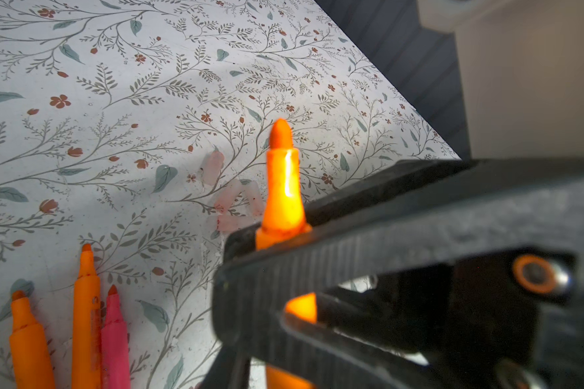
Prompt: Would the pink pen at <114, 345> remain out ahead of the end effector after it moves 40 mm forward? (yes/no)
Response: no

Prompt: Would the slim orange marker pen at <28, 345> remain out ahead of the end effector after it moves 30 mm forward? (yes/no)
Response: no

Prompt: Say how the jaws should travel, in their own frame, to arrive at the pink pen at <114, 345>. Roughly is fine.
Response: 11 cm to the left, then 7 cm down, then 3 cm forward

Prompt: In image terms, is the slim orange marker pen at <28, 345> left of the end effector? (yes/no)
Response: yes

